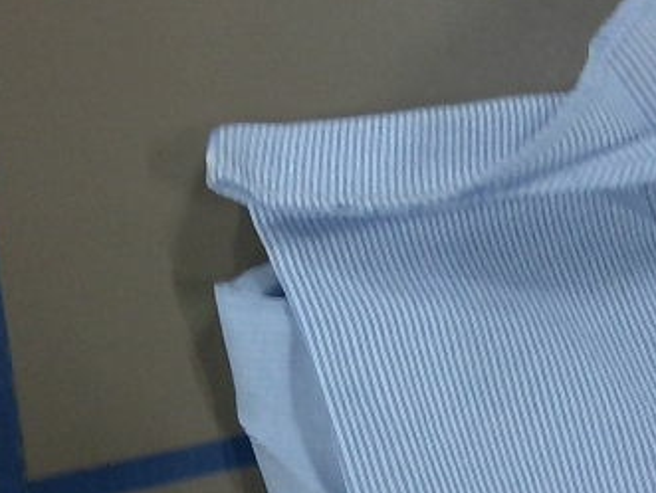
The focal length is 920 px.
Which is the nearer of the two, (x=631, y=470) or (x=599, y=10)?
(x=631, y=470)

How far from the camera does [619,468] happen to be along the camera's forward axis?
0.257 metres

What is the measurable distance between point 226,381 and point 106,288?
0.149 feet

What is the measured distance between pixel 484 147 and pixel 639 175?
4.9 centimetres

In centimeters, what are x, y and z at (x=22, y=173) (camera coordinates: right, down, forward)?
(-9.2, -2.2, 28.7)

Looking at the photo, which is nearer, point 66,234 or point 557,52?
point 66,234

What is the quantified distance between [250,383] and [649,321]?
0.122 metres

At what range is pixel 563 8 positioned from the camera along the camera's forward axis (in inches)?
12.77

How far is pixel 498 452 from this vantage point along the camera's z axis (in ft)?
0.829

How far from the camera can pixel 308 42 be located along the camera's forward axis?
1.017 ft

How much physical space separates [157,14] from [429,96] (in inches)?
3.62

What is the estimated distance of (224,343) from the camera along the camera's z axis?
0.909 ft

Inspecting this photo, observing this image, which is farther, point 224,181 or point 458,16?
point 458,16

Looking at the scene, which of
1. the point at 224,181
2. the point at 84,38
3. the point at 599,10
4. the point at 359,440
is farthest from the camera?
the point at 599,10

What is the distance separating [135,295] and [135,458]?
0.048 m

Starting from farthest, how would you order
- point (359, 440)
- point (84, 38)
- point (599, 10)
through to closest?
point (599, 10)
point (84, 38)
point (359, 440)

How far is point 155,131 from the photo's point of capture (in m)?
0.296

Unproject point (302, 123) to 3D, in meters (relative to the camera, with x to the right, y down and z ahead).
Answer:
(-0.008, -0.040, 0.301)

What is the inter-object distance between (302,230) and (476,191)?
54 mm

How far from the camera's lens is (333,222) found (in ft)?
0.886

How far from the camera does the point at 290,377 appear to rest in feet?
0.854

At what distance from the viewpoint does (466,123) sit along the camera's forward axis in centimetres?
28.5

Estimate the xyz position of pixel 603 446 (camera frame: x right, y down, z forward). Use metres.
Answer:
(0.079, 0.058, 0.258)
